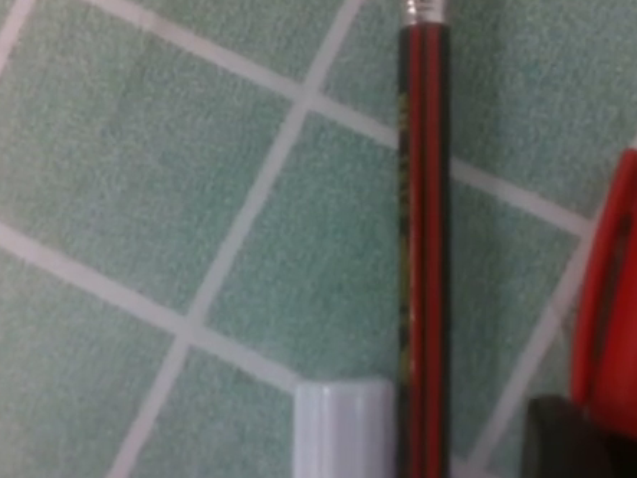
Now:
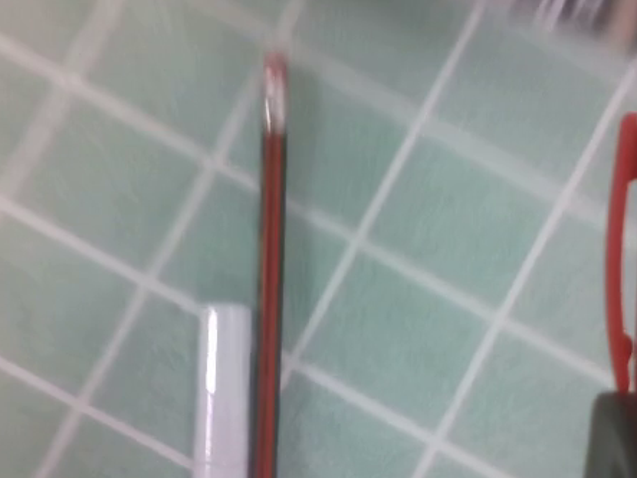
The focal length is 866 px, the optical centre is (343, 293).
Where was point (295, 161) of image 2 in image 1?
[466, 80]
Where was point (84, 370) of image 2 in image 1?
out of view
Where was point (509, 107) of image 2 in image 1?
out of view
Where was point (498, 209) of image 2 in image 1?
out of view
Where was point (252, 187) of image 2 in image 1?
[382, 136]
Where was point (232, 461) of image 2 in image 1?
out of view
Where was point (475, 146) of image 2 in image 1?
out of view
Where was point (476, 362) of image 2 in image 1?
out of view
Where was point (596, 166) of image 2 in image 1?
out of view
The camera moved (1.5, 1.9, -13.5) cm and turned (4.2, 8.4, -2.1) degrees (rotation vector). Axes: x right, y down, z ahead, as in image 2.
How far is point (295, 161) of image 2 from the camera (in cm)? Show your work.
In image 1: (466, 80)
Lens distortion: small
With the camera's turn undone = (466, 80) rotated by (-4.2, -8.4, 2.1) degrees = (344, 150)
Shift in x = 344 - 295 = 49 px
Pixels from centre = 344 - 343 = 1 px
Depth = (focal length * move right - pixels from centre * move ahead) / shift = (866 * 1.5 - 1 * (-13.5)) / 49 = (1299 - (-13.5)) / 49 = 1312.5 / 49 = 26.8 cm
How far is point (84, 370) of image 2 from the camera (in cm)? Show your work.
In image 1: out of view, so can't triangulate
Estimated depth ≈ 27.0 cm
